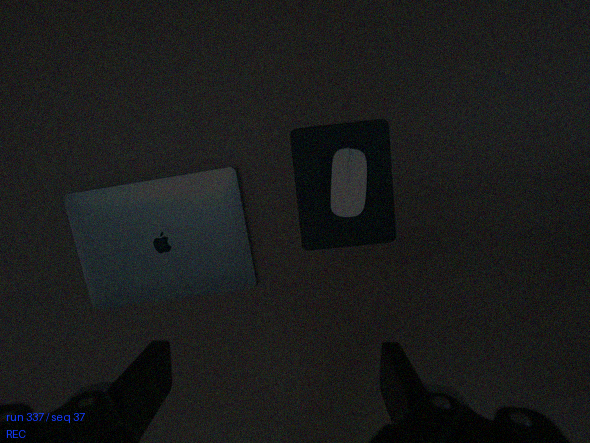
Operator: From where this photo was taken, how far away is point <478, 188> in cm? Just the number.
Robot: 60.8
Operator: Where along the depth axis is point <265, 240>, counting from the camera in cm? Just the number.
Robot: 62.9
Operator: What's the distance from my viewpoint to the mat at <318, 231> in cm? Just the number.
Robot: 62.4
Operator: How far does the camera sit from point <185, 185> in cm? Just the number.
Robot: 60.7
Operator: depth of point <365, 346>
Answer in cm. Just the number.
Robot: 66.1
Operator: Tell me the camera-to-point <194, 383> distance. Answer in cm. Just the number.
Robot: 67.9
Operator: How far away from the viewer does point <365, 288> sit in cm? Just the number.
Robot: 64.1
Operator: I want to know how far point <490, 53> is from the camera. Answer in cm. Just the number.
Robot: 57.1
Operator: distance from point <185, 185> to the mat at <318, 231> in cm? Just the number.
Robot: 24.0
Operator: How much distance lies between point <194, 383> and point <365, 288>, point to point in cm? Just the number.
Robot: 37.2
